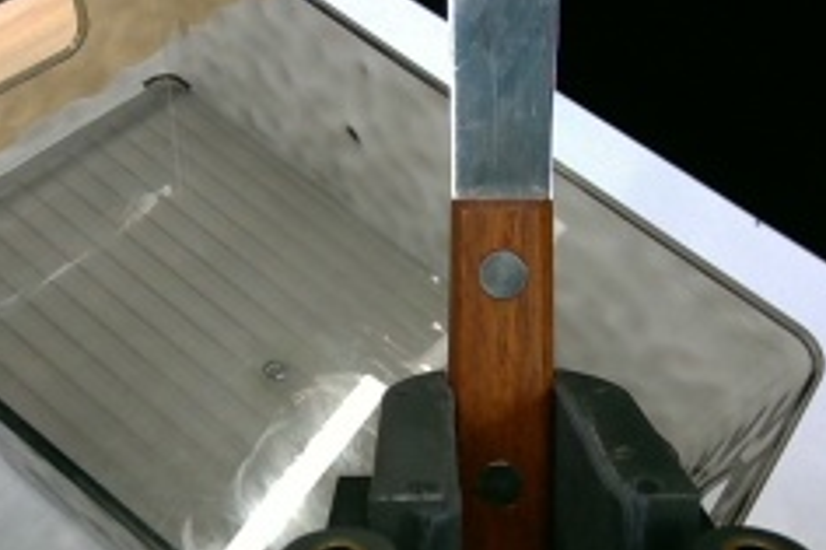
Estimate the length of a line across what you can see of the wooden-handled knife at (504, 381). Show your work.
Actual size ≈ 1.2 cm
Edges: (451, 381), (552, 382)
Apparent size = sqrt((552 - 451)^2 + (382 - 381)^2) = 101 px
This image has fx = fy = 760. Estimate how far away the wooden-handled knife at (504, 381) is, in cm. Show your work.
Distance = focal length * actual size / apparent size = 760 * 1.2 / 101 = 9.0 cm
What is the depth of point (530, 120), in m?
0.085
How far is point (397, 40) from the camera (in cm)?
35.9
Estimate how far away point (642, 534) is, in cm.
6.9
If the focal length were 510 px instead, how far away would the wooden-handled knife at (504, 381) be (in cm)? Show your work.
Distance = focal length * actual size / apparent size = 510 * 1.2 / 101 = 6.1 cm
